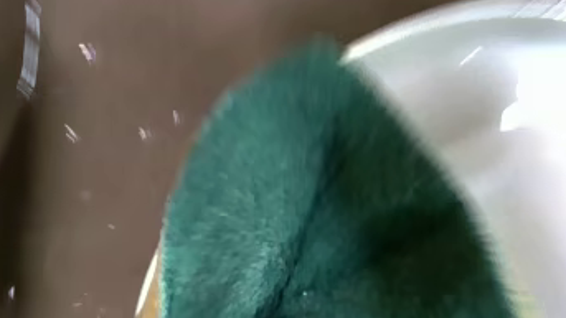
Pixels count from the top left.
What distance separates the point at (443,168) from the camera? Tell me briefly.
From where the picture was taken, the point at (443,168) is about 15.6 cm away.
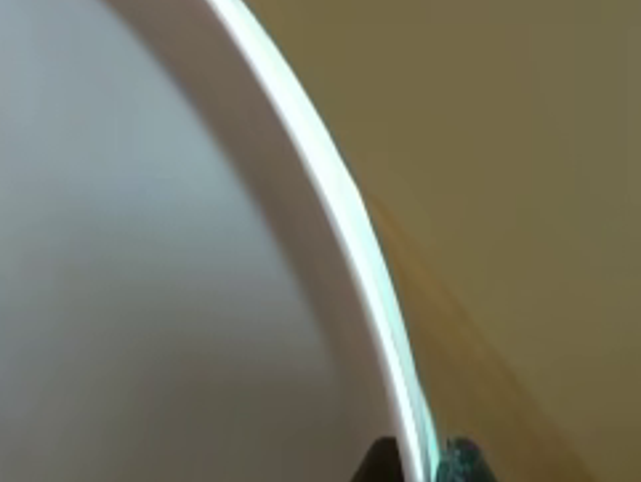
What distance separates the point at (629,134) from the camera? Tell me briefly.
From where the picture was taken, the point at (629,134) is about 57.4 cm away.
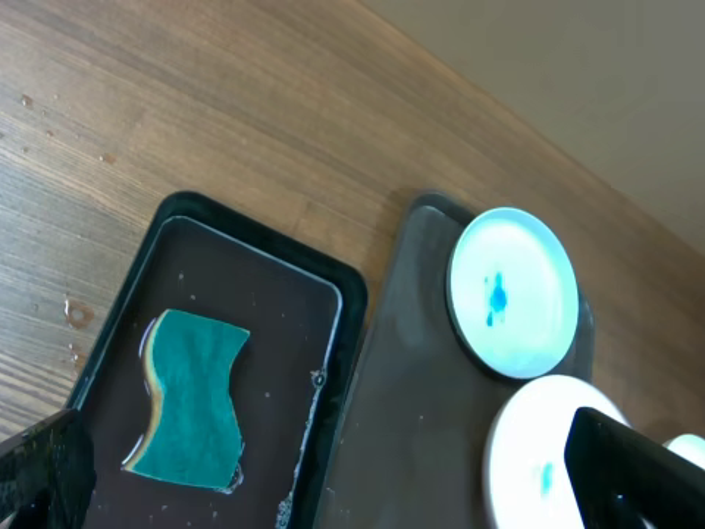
What distance separates the point at (573,412) from the camera? Tell me briefly.
From where the picture was taken, the point at (573,412) is about 52.5 cm away.
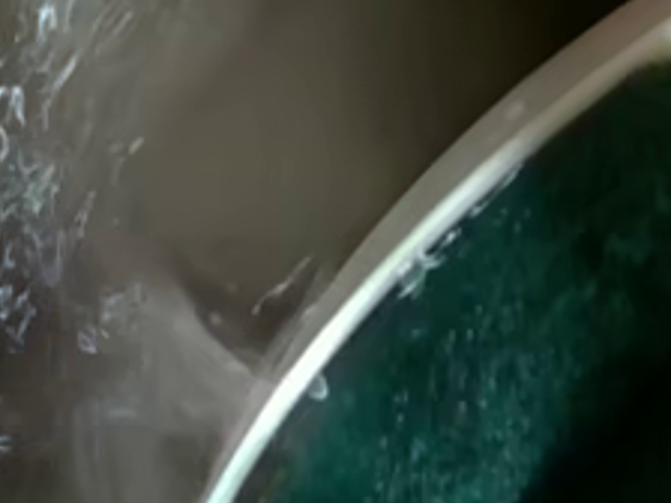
What distance separates the point at (88,1) from the camera? Tell me briefly.
From where the picture was taken, the point at (88,1) is about 7.5 cm away.
